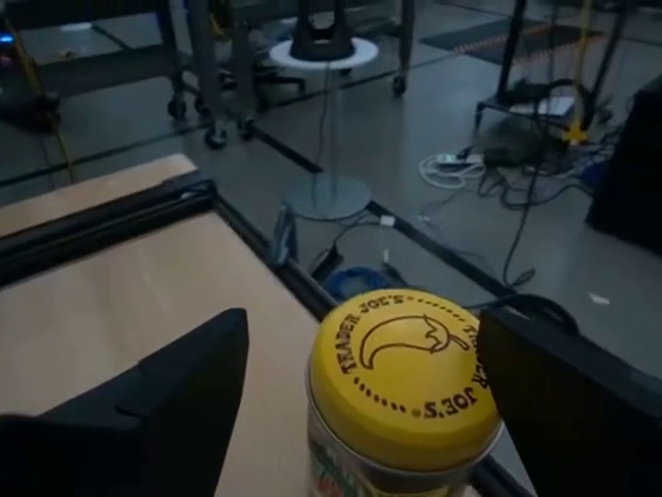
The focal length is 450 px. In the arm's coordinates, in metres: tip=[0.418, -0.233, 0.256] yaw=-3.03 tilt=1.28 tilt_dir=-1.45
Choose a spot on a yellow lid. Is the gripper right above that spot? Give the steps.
Yellow lid: pixel (400, 362)
Where the gripper would land: (363, 350)
Offset right in the picture ≈ 0.009 m
Offset up in the picture ≈ -0.004 m
Picture right, in the arm's axes = (cos(yaw), sin(yaw)) = (cos(-3.03), sin(-3.03)) = (-0.994, -0.111)
Picture up, in the arm's axes = (-sin(yaw), cos(yaw)) = (0.111, -0.994)
Move = offset right × picture right + offset up × picture up = 0.009 × (-0.994, -0.111) + (-0.004) × (0.111, -0.994) = (-0.009, 0.003) m
Goal = tip + move = (0.418, -0.233) + (-0.009, 0.003) = (0.409, -0.230) m
Distance to move = √((-0.009)² + 0.003²) = 0.009 m
Lined up (within 0.02 m)? 0.009 < 0.02, so yes
